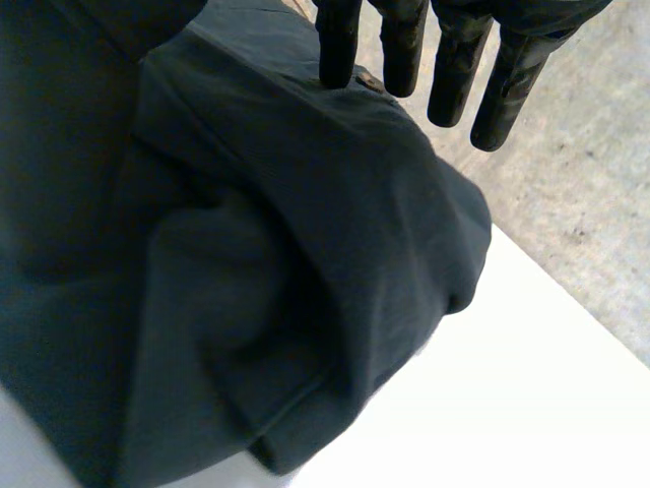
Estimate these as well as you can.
How far away from the viewer does the spot at x=525, y=194 sit? Report lengths in centimetres. Just the number. Answer: 63.8
How far away from the viewer does the spot at x=480, y=89 sit? Report lengths in centimetres. Just the number. Answer: 67.2
How far away from the viewer does the spot at x=630, y=113 sit? Report lengths in centimetres. Just the number. Answer: 55.7
How far away from the viewer does the spot at x=459, y=151 sit? Report lengths in centimetres. Just the number. Answer: 69.7
How far away from the viewer does the spot at x=603, y=277 sit? Report lengths in centimetres. Just the number. Answer: 58.0
